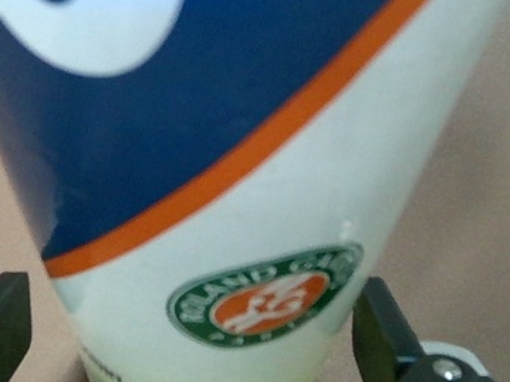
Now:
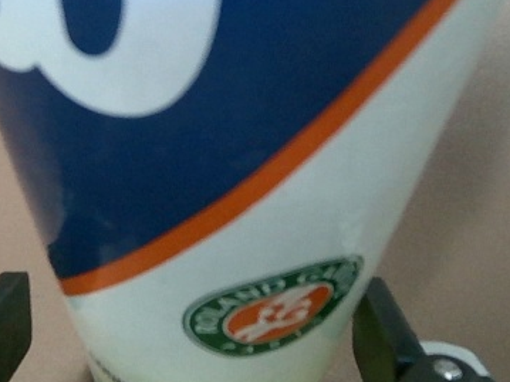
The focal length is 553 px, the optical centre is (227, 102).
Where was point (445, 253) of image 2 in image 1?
[447, 241]
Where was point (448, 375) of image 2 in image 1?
on the gripper
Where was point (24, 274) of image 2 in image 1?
on the gripper
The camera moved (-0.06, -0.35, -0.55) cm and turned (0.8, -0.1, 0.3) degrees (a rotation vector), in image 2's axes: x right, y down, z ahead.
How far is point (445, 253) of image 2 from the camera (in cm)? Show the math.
Same point in image 1: (447, 241)
Lens distortion: small
Without the rotation = (447, 241) rotated by (-0.8, 0.1, -0.3) degrees = (450, 248)
Disparity in x = 450 − 445 = 5 px, too small to triangulate
Estimated depth ≈ 22.1 cm
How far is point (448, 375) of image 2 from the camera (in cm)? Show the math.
Same point in image 1: it moves with the camera, so can't triangulate
Estimated depth ≈ 10.3 cm
